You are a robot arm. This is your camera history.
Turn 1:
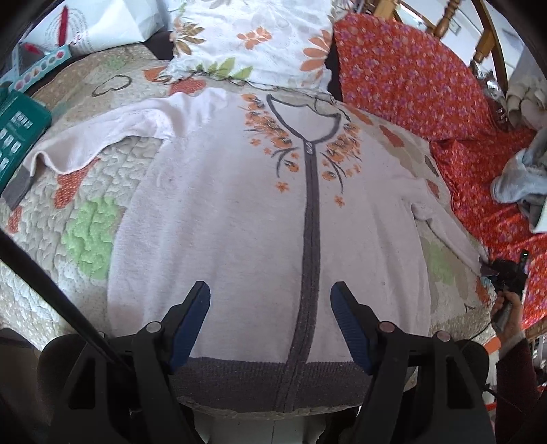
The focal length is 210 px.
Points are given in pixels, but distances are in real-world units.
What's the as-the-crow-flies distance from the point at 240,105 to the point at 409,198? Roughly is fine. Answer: 39 centimetres
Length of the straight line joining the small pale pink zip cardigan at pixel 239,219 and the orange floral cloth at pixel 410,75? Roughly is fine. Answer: 67 centimetres
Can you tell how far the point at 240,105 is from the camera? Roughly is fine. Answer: 36 centimetres
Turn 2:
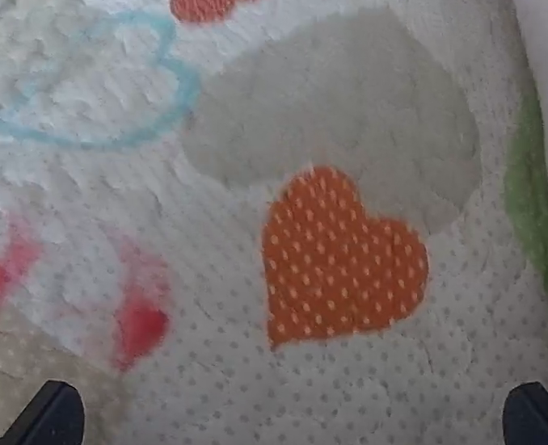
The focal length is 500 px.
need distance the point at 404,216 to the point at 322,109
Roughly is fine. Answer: 6 centimetres
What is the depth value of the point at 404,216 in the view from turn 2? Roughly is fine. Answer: 16 centimetres
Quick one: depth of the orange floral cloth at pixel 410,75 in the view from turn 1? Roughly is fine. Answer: 40 centimetres
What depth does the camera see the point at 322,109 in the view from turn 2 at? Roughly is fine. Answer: 19 centimetres
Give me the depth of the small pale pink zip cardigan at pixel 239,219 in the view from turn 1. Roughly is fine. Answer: 24 centimetres
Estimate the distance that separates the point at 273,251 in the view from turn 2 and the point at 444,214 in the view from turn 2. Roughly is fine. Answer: 6 centimetres
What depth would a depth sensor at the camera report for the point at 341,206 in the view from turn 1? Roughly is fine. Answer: 28 centimetres
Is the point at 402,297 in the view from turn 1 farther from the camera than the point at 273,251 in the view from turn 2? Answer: yes
